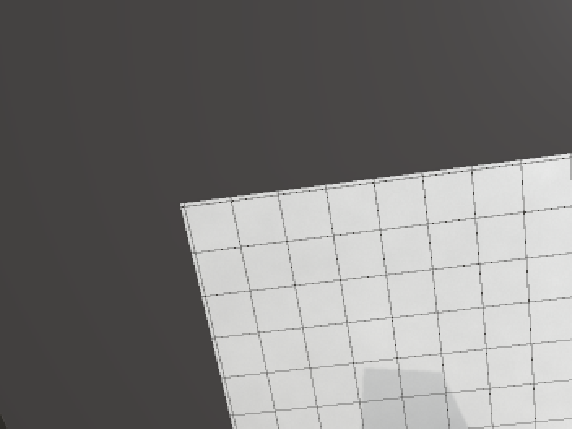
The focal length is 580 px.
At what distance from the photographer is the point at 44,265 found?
0.887 feet

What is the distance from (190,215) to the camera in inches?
9.99

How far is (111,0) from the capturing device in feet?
0.793

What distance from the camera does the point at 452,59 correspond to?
0.223 metres

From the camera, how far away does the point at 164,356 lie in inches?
10.64

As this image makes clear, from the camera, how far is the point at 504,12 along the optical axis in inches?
8.51

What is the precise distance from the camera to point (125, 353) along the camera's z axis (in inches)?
10.76
